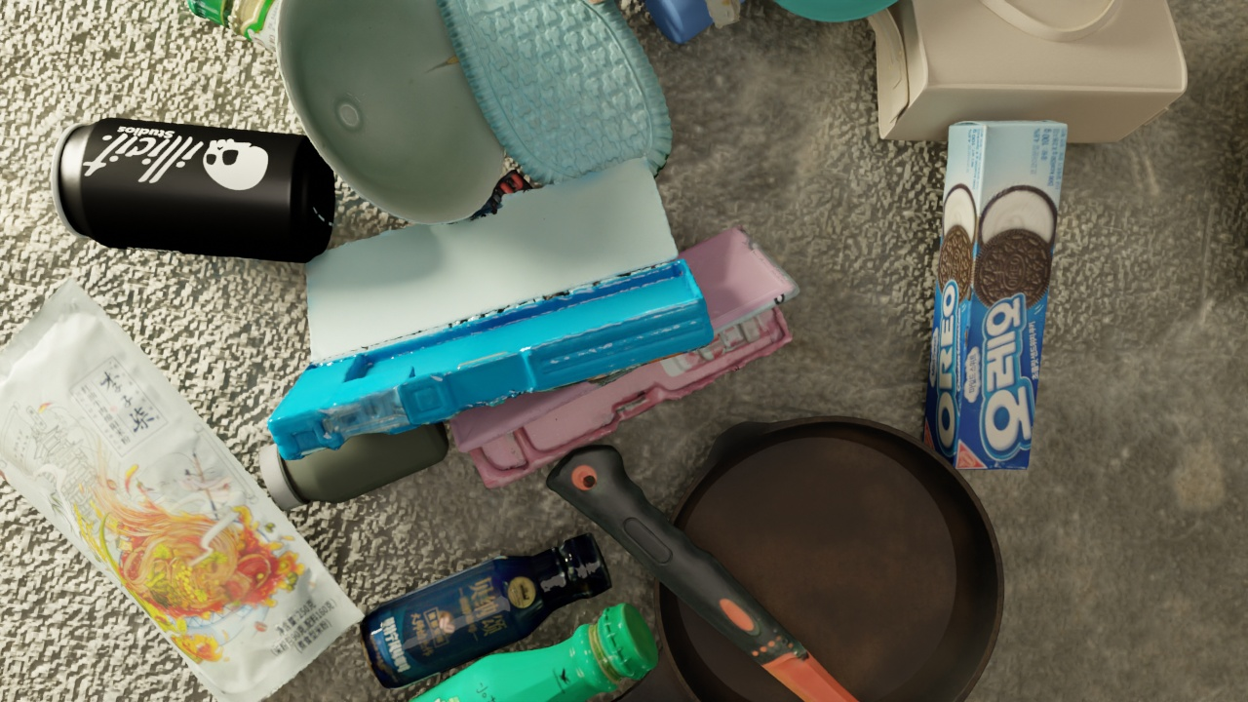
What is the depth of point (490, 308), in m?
0.512
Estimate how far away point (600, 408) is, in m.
0.522
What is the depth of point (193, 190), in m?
0.518
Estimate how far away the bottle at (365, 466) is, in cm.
57.4
